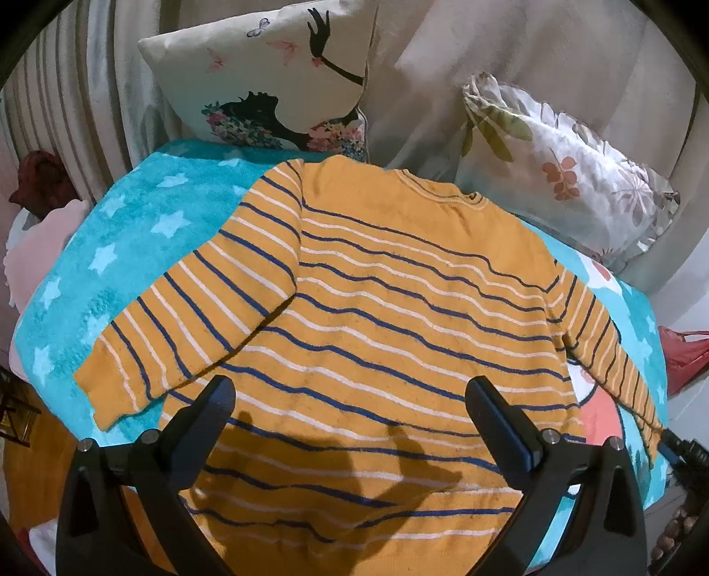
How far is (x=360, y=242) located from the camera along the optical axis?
0.287m

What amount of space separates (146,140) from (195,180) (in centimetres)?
20.9

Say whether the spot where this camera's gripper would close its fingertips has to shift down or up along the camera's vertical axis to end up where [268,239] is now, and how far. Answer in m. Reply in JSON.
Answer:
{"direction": "up", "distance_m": 0.088}

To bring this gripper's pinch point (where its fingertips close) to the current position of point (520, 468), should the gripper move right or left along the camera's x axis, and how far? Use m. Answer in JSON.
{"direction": "right", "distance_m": 0.051}

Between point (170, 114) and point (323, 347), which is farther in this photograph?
point (170, 114)

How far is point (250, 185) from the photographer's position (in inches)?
12.93

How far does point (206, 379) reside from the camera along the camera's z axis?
0.617 ft

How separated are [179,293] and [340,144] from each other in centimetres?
31.3

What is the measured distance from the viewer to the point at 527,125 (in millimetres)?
255

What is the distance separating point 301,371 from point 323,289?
0.080 metres

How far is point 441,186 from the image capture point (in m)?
0.357

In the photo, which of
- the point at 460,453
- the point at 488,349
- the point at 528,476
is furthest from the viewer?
the point at 488,349

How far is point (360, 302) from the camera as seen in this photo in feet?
0.788

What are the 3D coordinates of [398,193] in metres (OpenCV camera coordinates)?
(0.063, -0.137, 0.337)

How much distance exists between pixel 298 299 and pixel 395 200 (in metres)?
0.187

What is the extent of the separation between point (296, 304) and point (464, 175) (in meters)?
0.337

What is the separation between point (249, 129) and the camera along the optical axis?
33.0 centimetres

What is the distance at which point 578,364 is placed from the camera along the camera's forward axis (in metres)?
0.245

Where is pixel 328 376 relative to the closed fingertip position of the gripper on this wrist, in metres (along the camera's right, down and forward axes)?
(-0.017, 0.026, 0.070)

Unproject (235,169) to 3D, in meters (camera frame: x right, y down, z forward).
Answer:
(-0.172, -0.190, 0.347)

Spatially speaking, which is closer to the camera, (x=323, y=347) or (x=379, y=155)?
(x=323, y=347)

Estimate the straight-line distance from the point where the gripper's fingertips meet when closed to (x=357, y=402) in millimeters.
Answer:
79

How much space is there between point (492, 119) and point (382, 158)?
21.0 centimetres

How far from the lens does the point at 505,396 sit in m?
0.212

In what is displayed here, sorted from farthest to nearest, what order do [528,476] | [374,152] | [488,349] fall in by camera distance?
[374,152], [488,349], [528,476]

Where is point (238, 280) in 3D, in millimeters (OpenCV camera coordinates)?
(-100, -14, 227)
